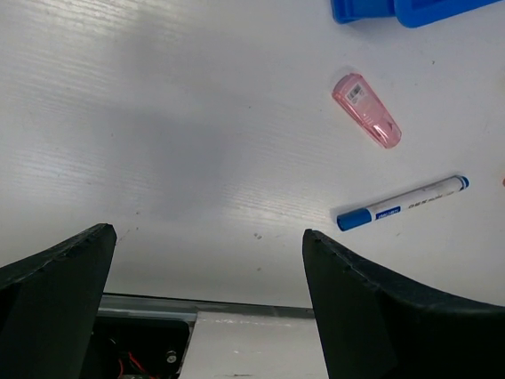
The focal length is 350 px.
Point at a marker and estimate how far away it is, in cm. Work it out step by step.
Location: (427, 194)
Endpoints: (338, 224), (468, 180)
Size in the image = √((468 − 338)² + (224 − 180)²) = 137 px
Real size ≈ 14.7 cm
Distance = focal length × real size ÷ size in the image = 350 × 14.7 ÷ 137 = 37.6 cm
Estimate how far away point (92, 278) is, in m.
0.128
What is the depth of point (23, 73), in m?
0.246
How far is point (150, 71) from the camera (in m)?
0.263
